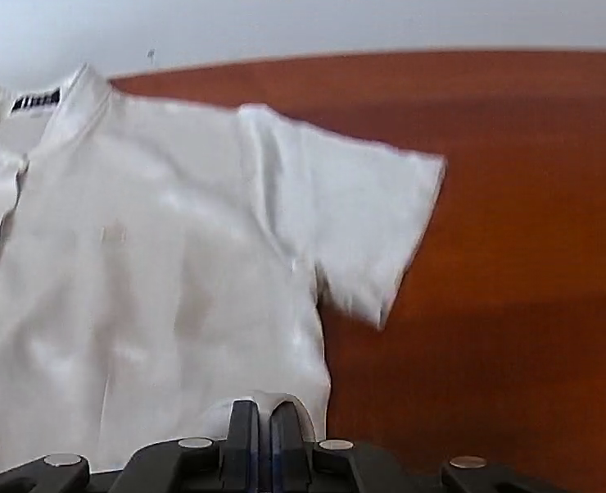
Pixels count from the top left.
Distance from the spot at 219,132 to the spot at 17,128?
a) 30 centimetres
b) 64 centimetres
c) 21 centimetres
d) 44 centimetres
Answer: c
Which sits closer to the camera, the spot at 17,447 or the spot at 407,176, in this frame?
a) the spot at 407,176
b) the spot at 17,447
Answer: b
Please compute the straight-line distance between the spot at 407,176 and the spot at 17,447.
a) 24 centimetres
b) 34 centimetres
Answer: b
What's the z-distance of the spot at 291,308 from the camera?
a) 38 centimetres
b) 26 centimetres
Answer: a
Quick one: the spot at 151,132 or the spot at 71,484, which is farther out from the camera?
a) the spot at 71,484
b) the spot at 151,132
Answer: b
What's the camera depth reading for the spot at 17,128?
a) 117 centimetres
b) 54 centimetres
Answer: b
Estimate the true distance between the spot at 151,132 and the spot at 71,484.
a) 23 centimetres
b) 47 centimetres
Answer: b
